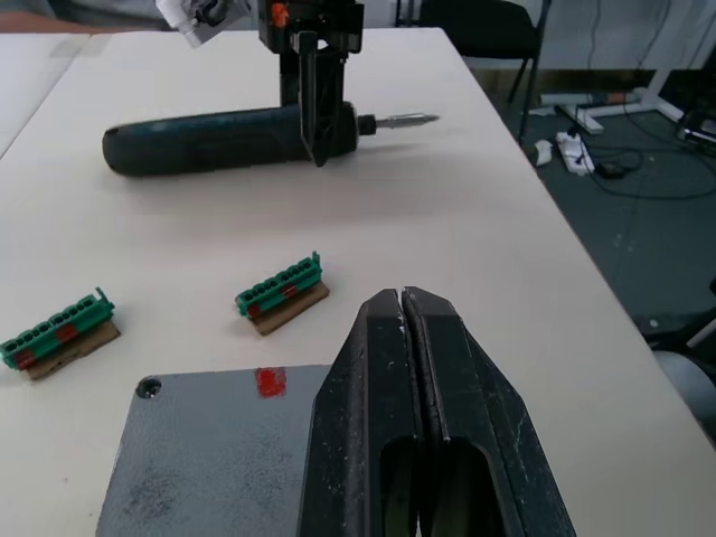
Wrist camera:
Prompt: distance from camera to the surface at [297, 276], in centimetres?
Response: 21.3 centimetres

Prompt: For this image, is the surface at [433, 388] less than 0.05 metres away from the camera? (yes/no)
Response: No

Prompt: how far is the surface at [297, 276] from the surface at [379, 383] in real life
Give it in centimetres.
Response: 15.3 centimetres

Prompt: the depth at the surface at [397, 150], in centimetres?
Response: 31.3 centimetres

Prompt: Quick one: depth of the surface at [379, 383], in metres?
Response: 0.065 metres

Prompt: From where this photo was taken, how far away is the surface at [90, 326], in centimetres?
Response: 20.2 centimetres

